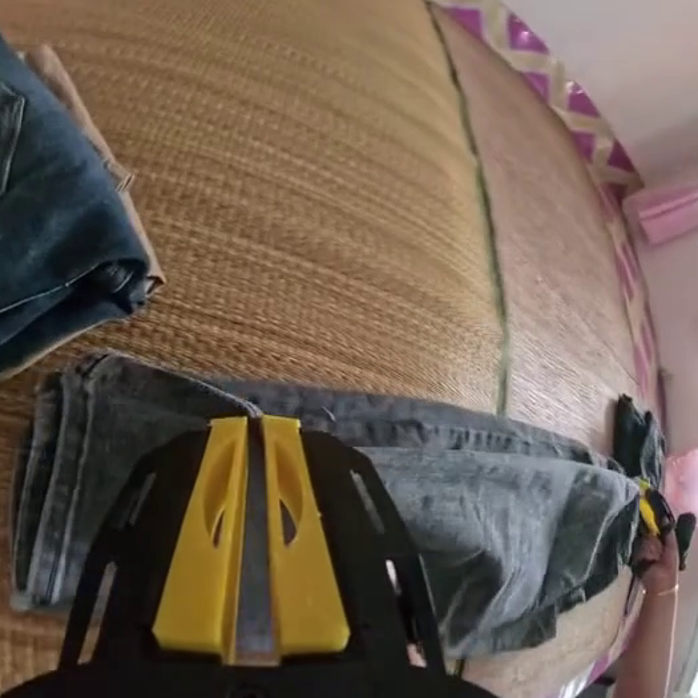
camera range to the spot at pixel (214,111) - 39.6 cm
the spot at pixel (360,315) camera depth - 43.0 cm
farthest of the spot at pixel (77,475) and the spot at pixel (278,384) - the spot at pixel (278,384)
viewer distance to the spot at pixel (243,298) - 34.9 cm
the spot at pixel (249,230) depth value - 37.3 cm
